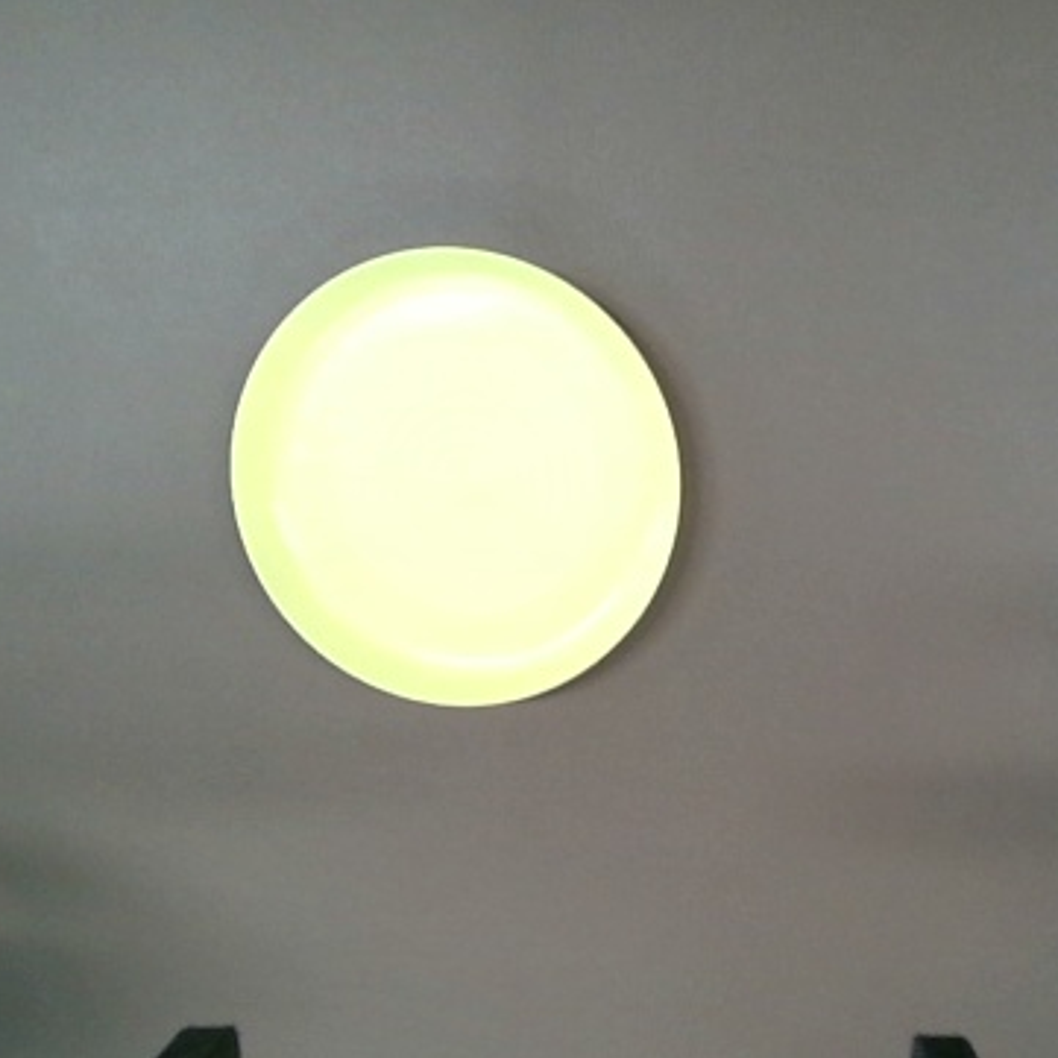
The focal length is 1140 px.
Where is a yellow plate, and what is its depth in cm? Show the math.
Pixel: (455, 482)
Edge pixels: (455, 247), (455, 704)
Apparent size = 704 − 247 = 457 px
Physical size ≈ 18.7 cm
Distance = focal length × physical size / apparent size = 1140 × 18.7 / 457 = 46.6 cm
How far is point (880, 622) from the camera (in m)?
0.477
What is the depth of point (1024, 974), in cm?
50.7
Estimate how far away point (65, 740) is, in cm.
51.9
